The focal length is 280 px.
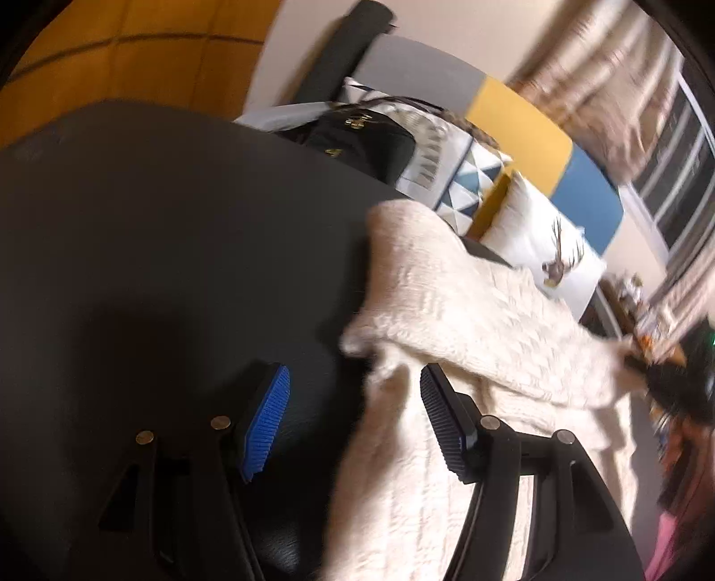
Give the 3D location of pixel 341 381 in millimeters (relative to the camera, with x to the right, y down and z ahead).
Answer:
(-7, 46, 148)

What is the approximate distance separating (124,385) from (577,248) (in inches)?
41.06

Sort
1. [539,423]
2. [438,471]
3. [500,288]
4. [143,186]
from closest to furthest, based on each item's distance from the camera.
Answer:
[438,471]
[539,423]
[143,186]
[500,288]

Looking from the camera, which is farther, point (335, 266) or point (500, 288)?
point (500, 288)

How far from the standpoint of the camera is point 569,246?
66.4 centimetres

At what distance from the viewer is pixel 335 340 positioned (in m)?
0.163

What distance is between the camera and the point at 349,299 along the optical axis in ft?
0.627

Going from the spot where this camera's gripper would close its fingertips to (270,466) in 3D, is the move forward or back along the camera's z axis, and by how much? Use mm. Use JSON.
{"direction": "back", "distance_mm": 26}

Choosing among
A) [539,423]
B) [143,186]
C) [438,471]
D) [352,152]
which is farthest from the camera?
[352,152]

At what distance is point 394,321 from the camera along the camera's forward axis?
14.2cm

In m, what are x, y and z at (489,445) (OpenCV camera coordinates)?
(0.041, 0.044, 0.066)

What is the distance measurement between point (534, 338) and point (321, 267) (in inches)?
8.22

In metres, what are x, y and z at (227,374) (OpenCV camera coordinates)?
(-0.063, 0.038, 0.125)

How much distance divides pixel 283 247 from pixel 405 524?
192 millimetres

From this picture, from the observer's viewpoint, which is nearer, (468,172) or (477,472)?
(477,472)

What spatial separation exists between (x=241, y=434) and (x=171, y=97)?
3.485ft

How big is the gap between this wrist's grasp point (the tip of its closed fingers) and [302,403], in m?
0.031

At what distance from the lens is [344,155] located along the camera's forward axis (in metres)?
0.603

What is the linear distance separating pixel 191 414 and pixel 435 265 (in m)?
0.168

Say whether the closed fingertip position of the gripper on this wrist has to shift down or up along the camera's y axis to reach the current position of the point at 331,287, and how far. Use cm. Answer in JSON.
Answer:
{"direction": "up", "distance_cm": 4.2}

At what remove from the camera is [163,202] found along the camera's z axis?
0.184 meters

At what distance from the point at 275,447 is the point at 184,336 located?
7.5 centimetres

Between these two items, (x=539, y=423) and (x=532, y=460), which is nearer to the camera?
(x=532, y=460)

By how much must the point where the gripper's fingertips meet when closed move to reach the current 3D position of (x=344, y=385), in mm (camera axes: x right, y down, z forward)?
(-5, 13, 16)

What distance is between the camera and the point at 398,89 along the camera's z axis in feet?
2.167

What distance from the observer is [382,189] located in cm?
34.5

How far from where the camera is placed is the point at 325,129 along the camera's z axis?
61.7 cm
